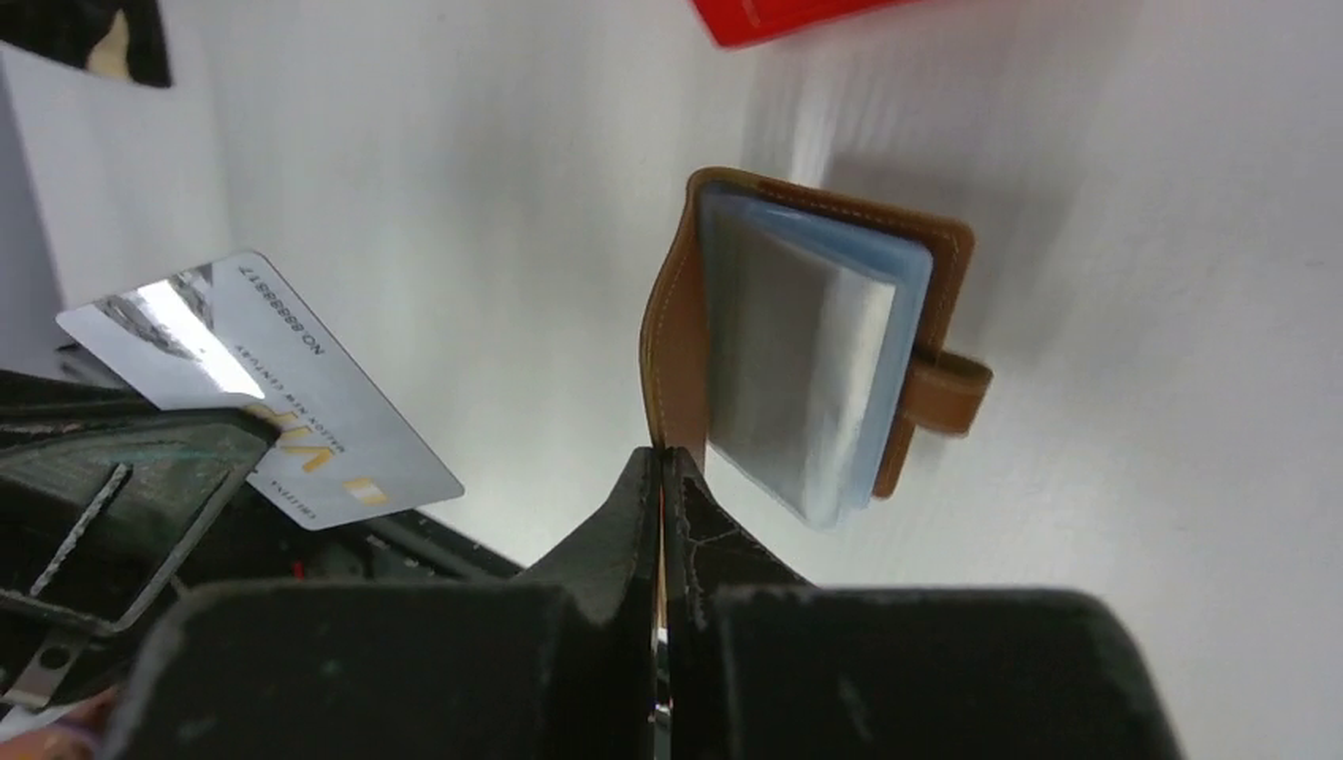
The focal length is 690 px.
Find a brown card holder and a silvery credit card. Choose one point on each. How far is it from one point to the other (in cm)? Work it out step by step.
Brown card holder: pixel (949, 379), depth ≈ 16.5 cm
Silvery credit card: pixel (211, 339), depth ≈ 15.3 cm
Gap across the image ≈ 17.1 cm
Depth gap = 16.5 − 15.3 = 1.2 cm
Distance = √(gap across the image² + depth gap²) = √(17.1² + 1.2²) = 17.1 cm
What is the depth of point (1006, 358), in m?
0.223
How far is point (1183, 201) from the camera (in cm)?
18.7
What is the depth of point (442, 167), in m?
0.319
